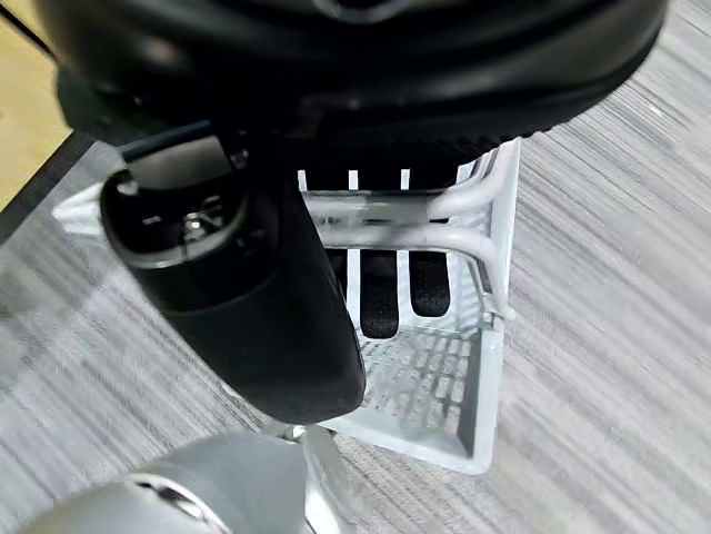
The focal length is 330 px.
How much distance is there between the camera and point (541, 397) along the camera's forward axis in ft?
1.940

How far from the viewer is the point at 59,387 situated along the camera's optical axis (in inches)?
24.49

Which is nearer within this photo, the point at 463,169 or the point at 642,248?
the point at 463,169

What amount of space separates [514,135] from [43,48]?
2.344 ft

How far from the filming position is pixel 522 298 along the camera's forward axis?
2.011 ft

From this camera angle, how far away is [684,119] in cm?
64.4

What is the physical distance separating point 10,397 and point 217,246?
88.6 cm

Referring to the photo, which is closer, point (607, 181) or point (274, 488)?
point (274, 488)

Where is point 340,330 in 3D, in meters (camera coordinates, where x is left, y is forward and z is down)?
(0.003, 0.070, 0.011)

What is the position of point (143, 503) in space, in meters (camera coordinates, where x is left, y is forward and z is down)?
(0.055, 0.087, 0.058)

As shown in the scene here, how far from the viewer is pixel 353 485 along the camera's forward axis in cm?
58.3

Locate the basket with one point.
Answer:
[444,388]

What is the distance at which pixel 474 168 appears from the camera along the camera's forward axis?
0.102m

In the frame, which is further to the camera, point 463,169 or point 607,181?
point 607,181

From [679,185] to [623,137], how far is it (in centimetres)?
13.5

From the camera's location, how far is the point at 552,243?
623mm

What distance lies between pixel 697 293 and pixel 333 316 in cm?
81.9

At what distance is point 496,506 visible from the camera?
22.53 inches
